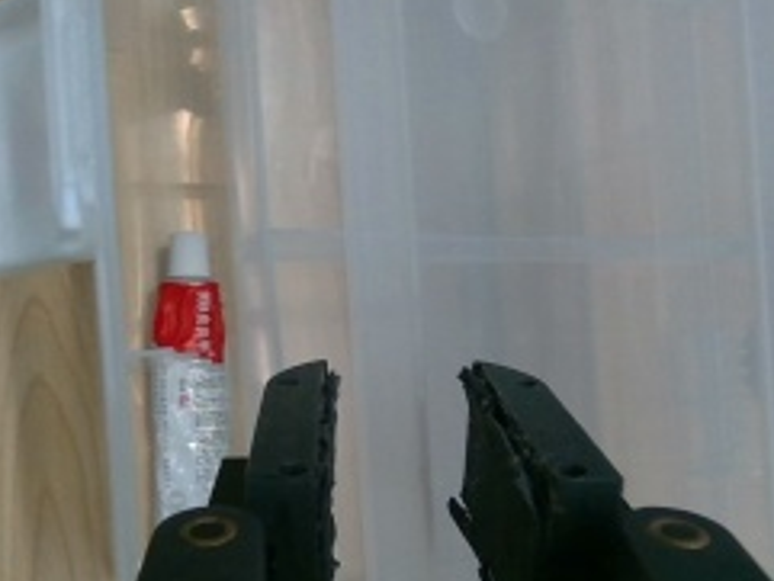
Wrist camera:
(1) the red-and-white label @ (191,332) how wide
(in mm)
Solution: Close to 23mm.
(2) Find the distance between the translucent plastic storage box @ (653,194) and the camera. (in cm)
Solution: Around 29.1cm.
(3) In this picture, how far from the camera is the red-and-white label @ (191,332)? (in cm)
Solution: 24.6cm or so.
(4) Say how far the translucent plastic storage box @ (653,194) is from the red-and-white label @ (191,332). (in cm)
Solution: I'd say 19.8cm.
